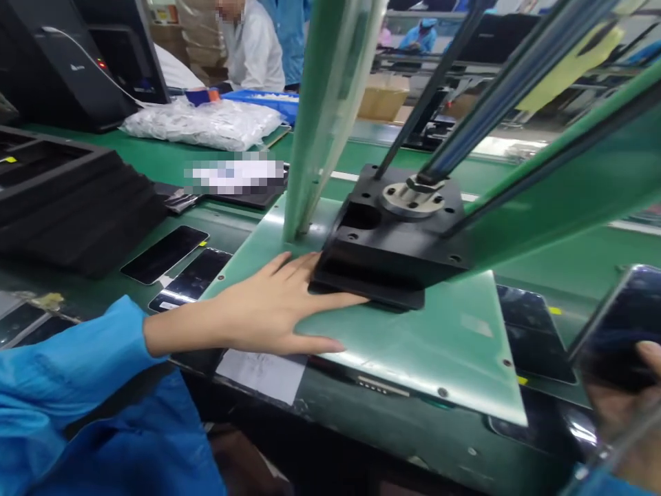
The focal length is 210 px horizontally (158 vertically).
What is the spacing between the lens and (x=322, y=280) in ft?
0.724

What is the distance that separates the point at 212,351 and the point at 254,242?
0.206 m

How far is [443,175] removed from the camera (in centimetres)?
17.9

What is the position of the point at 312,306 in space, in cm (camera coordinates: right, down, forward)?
(-1.8, 7.2, 20.1)

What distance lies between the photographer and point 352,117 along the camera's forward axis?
185mm

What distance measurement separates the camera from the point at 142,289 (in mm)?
286

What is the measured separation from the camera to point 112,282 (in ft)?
0.916

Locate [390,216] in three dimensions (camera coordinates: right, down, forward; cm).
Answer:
(4.8, -3.5, 20.2)

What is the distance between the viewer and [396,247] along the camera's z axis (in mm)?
177

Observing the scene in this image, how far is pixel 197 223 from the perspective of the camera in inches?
15.56

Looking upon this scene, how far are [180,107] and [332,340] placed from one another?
1067 millimetres

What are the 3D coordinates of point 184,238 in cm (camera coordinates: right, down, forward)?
(-28.1, -2.6, 36.4)

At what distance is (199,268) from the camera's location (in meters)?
0.335

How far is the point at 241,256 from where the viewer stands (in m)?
0.249
